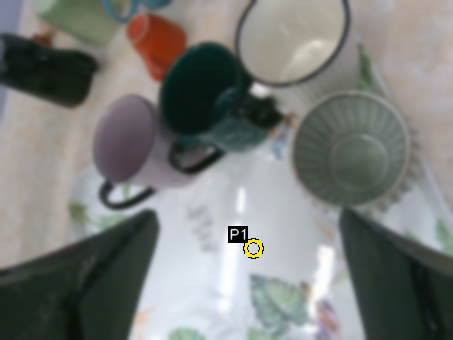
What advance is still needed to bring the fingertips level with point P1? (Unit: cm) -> 6.7 centimeters.
